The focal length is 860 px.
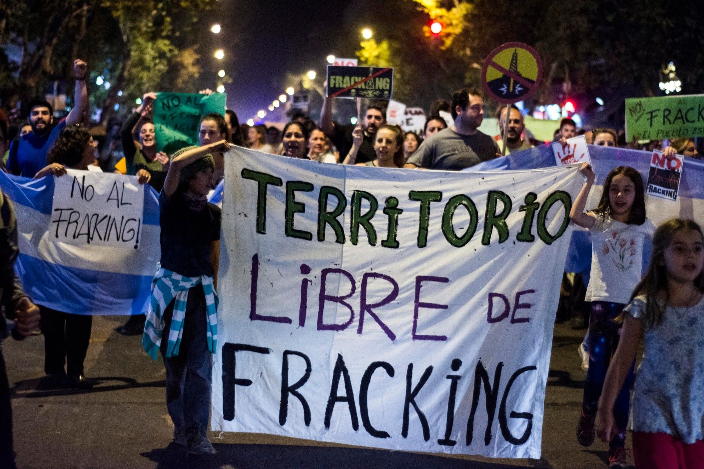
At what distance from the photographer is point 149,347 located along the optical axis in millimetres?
5160

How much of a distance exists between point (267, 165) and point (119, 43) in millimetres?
34473

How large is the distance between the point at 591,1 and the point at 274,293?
1929 cm

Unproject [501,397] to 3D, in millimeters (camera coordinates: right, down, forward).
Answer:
(865, 944, 4980)

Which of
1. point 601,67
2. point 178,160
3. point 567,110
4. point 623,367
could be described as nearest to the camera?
point 623,367

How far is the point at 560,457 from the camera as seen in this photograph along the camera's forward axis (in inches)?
211

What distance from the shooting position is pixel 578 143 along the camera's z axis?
618 cm

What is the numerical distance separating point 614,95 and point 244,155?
3589 cm

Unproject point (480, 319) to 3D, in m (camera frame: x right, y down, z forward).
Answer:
(0.75, 0.50, 5.02)

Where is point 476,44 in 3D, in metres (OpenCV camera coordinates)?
(4.48, -6.85, 30.98)

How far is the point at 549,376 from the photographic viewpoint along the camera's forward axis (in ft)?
24.8

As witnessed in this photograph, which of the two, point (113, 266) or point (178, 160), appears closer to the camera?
point (178, 160)

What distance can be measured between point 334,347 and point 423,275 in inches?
26.4

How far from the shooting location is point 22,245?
22.7ft

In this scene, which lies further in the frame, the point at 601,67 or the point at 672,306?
the point at 601,67

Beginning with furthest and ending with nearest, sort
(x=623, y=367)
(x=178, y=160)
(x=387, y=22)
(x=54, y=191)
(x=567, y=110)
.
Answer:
(x=387, y=22)
(x=567, y=110)
(x=54, y=191)
(x=178, y=160)
(x=623, y=367)

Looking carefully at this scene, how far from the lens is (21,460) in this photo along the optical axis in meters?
4.86

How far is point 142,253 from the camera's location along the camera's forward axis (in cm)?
712

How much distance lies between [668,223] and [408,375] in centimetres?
181

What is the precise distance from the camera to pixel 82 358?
655 cm

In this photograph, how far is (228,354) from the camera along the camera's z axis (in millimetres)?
5020

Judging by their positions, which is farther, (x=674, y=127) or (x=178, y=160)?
(x=674, y=127)

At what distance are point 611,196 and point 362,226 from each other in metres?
1.69
